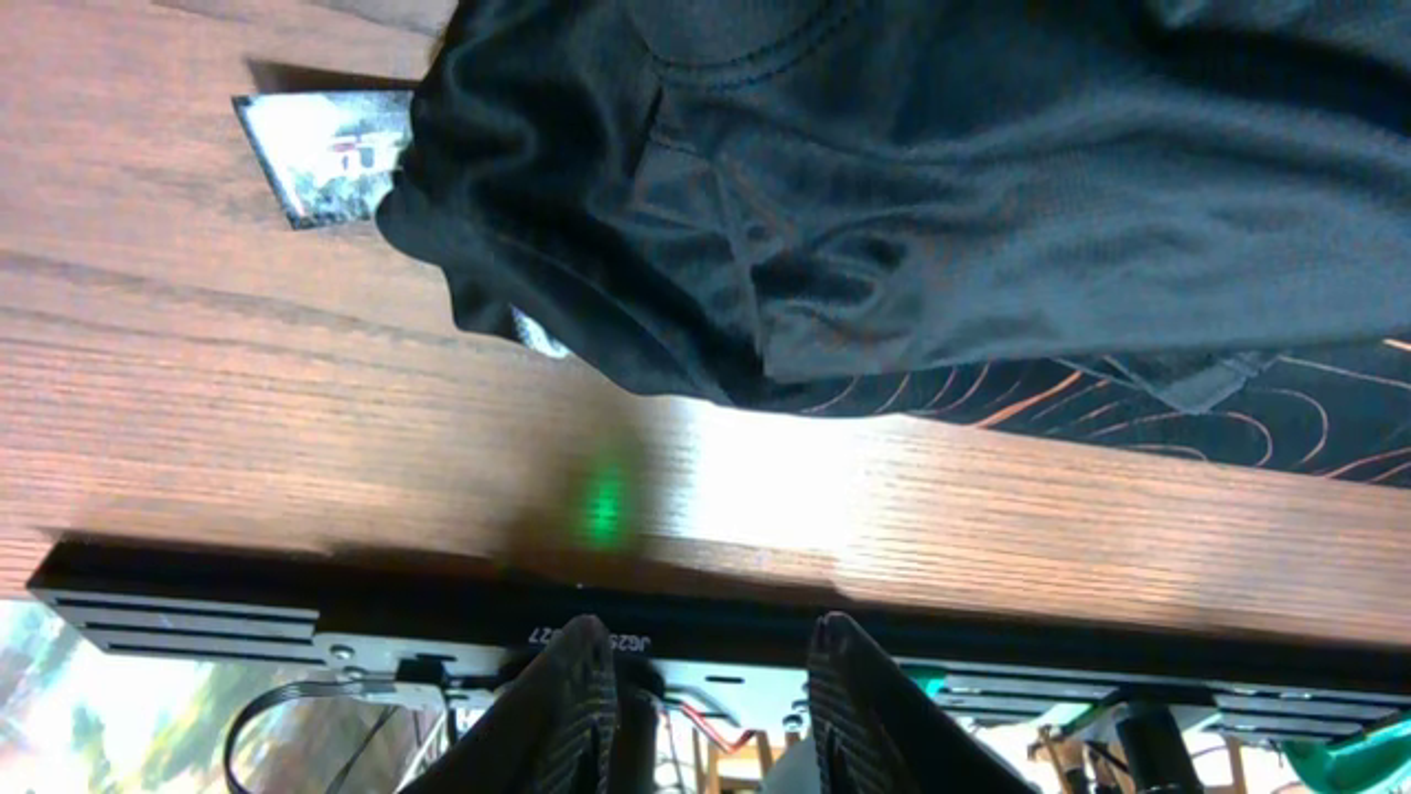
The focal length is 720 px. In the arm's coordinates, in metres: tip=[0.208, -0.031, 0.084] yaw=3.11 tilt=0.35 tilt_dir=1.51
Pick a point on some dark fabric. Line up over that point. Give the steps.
Dark fabric: at (810, 199)
Going straight down, the gripper lands at: (713, 248)
Error right in the image: about 0.019 m
Error up in the image: about 0.017 m
Image right, in the arm's axes = (cos(yaw), sin(yaw)) = (cos(3.11), sin(3.11)) = (-1.000, 0.032)
Image up, in the arm's axes = (-sin(yaw), cos(yaw)) = (-0.032, -1.000)
Move = error right * image right + error up * image up = 0.019 * (-1.000, 0.032) + 0.017 * (-0.032, -1.000) = (-0.020, -0.016) m
Target = tip + move = (0.208, -0.031) + (-0.020, -0.016) = (0.188, -0.047) m
Length of the move = sqrt((-0.020)^2 + (-0.016)^2) = 0.026 m
Lined up before the move (within 0.02 m)? 0.026 >= 0.02, so no
